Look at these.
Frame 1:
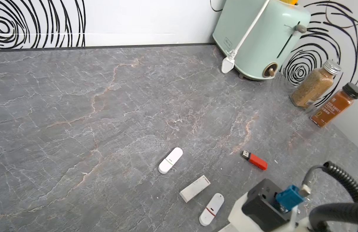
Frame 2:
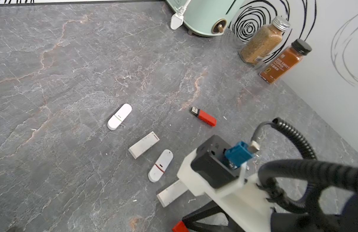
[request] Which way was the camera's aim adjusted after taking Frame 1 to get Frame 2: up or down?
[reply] down
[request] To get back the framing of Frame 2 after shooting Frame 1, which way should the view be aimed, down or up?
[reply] down
